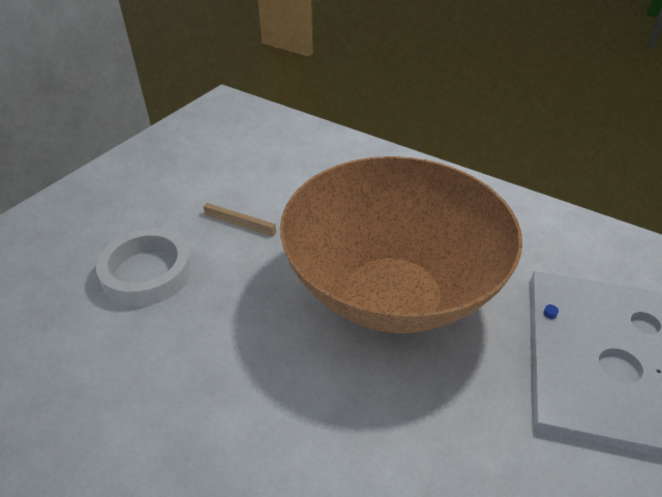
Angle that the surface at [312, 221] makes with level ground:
60°
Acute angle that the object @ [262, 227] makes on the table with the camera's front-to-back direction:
65°
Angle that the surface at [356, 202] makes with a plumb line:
32°
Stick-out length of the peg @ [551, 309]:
0.7 centimetres
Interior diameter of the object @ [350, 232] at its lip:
22.6 centimetres
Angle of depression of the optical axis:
43°
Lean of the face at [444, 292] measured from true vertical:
45°
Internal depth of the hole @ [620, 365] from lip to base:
0.9 centimetres
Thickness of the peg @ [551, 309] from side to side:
1.3 centimetres
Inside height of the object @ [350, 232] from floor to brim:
9.7 centimetres
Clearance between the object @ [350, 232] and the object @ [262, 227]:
8.0 centimetres
